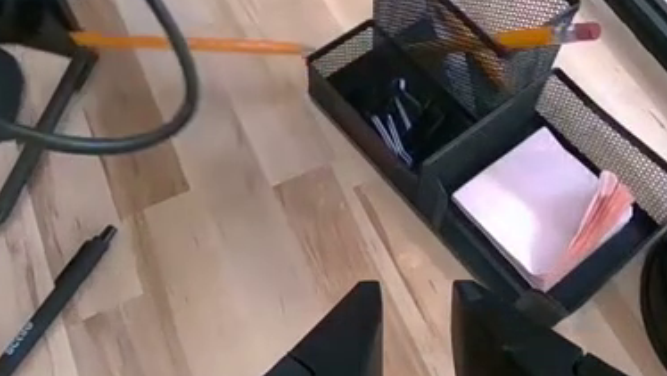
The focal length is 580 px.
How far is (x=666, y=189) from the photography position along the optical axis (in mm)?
301

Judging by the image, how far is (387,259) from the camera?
325mm

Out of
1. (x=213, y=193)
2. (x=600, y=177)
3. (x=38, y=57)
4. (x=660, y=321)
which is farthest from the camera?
(x=38, y=57)

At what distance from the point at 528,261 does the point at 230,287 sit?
6.40 inches

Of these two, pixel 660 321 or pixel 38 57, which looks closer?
pixel 660 321

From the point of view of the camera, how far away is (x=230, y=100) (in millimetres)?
377

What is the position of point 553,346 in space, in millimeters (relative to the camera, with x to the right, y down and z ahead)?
(29, 21, 75)

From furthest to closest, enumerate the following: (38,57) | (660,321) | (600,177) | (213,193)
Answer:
(38,57) → (213,193) → (600,177) → (660,321)

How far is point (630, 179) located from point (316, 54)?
0.19 meters

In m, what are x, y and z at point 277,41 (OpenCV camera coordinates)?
(-0.037, -0.099, 0.398)

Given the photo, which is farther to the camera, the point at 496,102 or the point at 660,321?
the point at 496,102

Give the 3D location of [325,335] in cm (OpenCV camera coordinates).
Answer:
(-0.1, 2.1, 8.0)

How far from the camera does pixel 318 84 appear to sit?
34.8 centimetres

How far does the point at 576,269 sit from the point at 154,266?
0.23 metres

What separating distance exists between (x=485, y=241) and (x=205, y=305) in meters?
0.16

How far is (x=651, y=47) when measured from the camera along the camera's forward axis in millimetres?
385

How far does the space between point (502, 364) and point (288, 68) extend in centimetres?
33.3

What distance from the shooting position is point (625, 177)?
0.32m

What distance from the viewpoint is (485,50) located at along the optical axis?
0.925ft

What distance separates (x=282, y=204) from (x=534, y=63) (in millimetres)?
159

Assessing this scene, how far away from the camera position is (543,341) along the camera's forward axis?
7.6cm

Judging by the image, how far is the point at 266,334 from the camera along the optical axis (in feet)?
1.01
